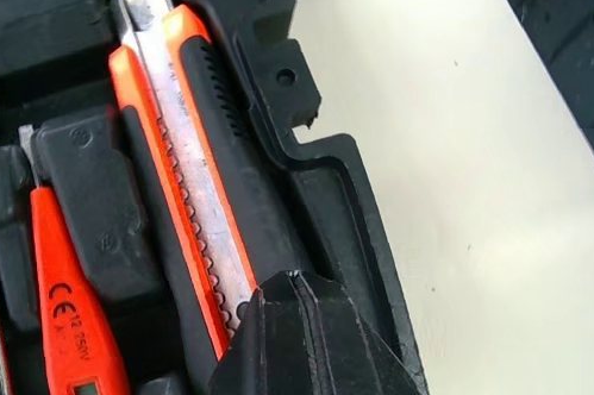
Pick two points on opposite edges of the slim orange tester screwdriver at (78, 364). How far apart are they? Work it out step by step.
True size ≈ 1.6 cm
Endpoints: (46, 372), (119, 355)
Size in pixels = √((119 − 46)² + (372 − 355)²) = 75 px
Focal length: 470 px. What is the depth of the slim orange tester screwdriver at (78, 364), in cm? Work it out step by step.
Depth = focal length × true size / size in pixels = 470 × 1.6 / 75 = 10.0 cm
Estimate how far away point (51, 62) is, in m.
0.127
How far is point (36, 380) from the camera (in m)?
0.114
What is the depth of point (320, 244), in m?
0.107
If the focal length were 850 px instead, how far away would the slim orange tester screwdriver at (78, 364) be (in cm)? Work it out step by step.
Depth = focal length × true size / size in pixels = 850 × 1.6 / 75 = 18.1 cm
